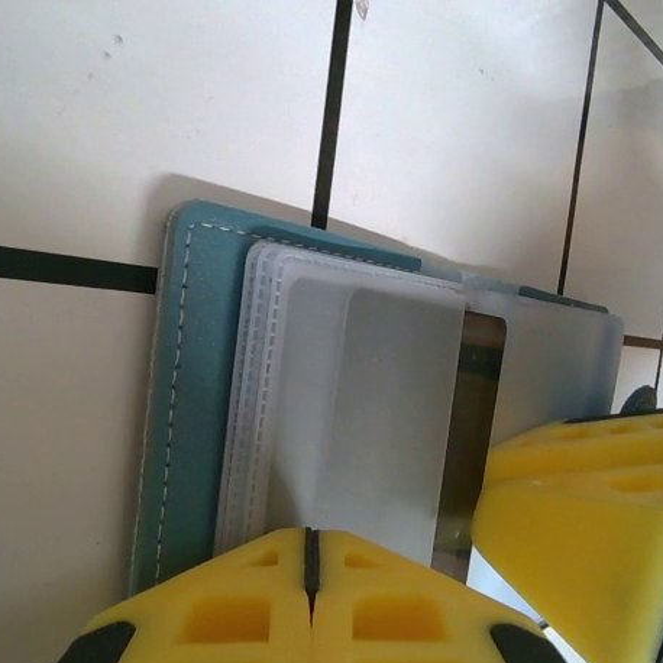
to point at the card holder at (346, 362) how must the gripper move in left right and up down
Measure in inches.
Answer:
right 0.2 in, then up 1.0 in
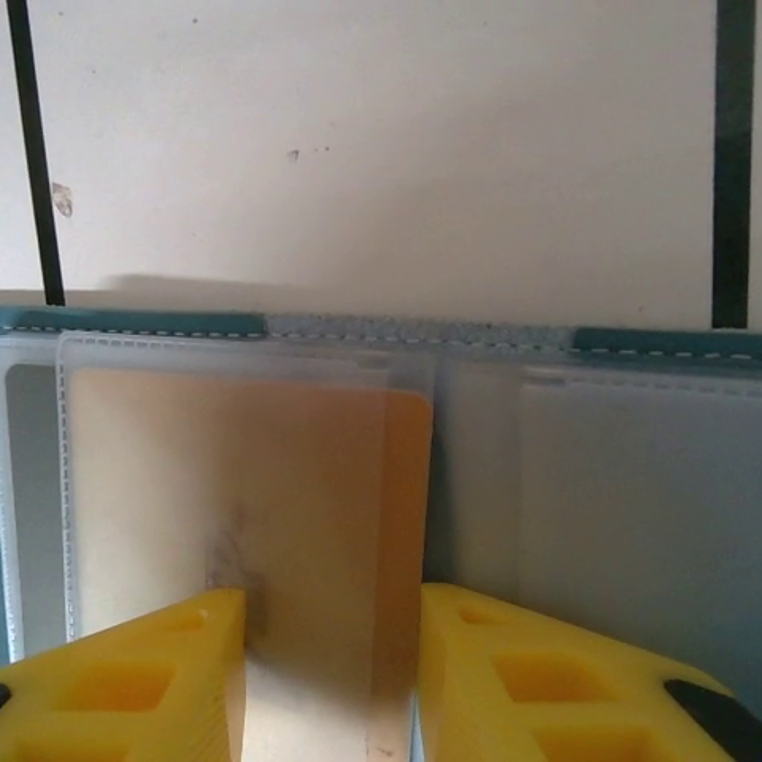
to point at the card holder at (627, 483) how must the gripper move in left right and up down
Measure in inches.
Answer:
right 1.4 in, then up 1.1 in
